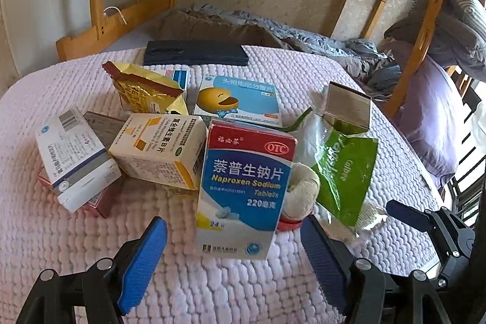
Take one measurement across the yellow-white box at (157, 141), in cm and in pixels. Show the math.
Physical size ≈ 4.7 cm
Edge pixels: (152, 181), (162, 114)
Size in the image = √((162 − 152)² + (181 − 114)²) = 68 px
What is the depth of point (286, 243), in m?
0.160
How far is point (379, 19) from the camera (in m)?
1.379
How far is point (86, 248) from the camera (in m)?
0.127
